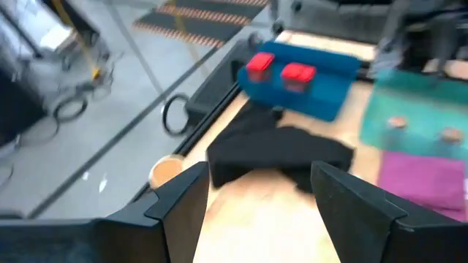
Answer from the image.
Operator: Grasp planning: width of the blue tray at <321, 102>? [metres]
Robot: 0.256 m
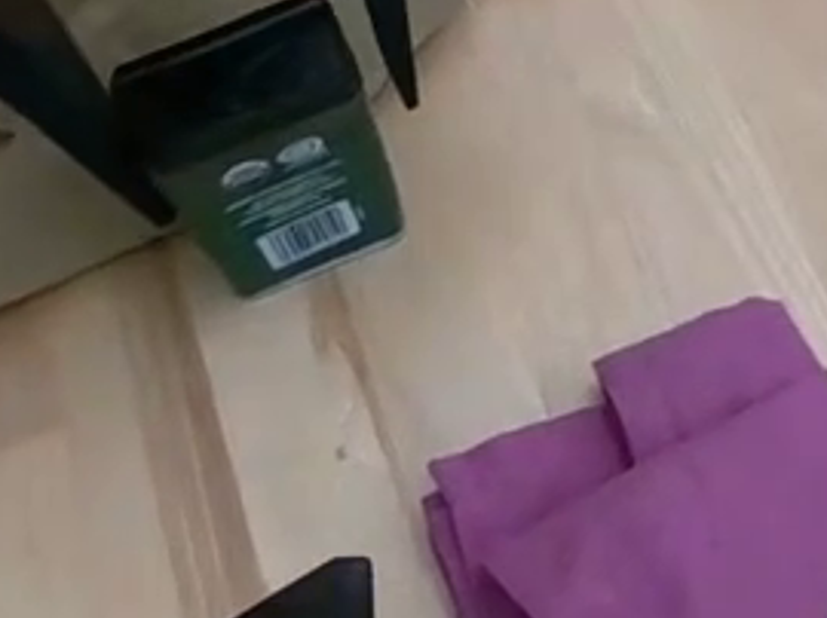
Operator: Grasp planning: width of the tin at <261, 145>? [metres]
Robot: 0.056 m
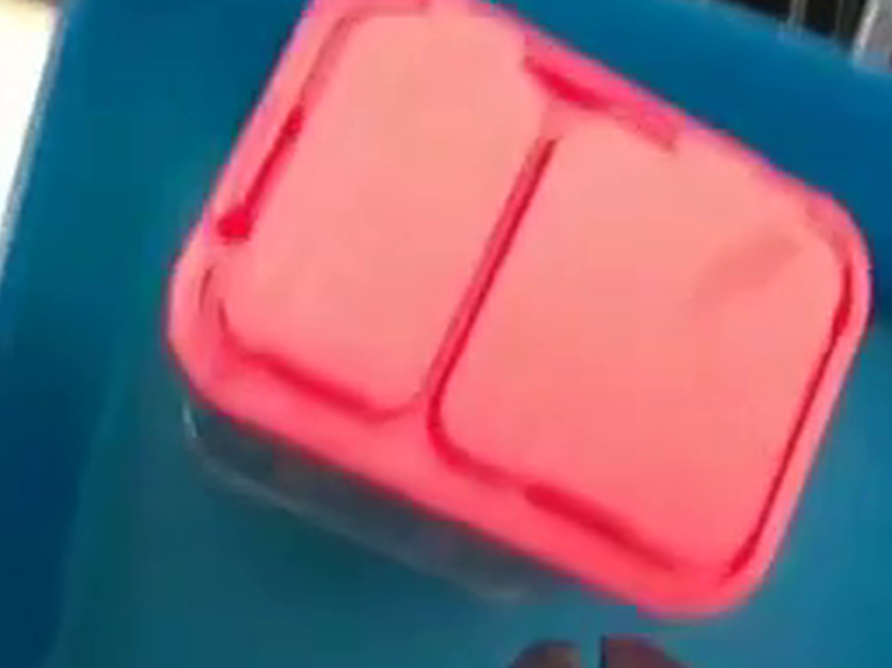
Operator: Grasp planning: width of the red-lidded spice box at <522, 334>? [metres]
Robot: 0.063 m
